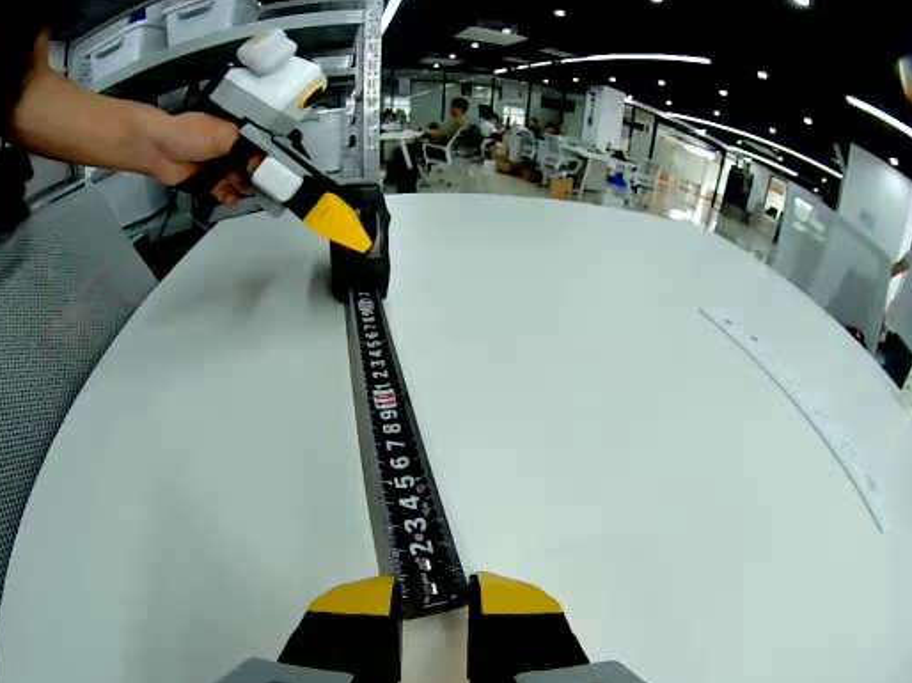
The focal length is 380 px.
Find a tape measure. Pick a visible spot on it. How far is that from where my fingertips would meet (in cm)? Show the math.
Where the fingertips would meet: at (447, 561), depth ≈ 12.5 cm
Tape measure: at (398, 471), depth ≈ 15.0 cm
Forward = object depth - fingertip depth = 15.0 - 12.5 = 2.5 cm
Right of the fingertips ≈ -2.0 cm
Down from the fingertips ≈ -2.9 cm
Straight-line distance = √(forward² + right² + down²) = √(2.5² + (-2.0)² + (-2.9)²) = 4.3 cm
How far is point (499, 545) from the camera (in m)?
0.141
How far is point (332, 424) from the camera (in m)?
0.186
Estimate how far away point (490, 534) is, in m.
0.145
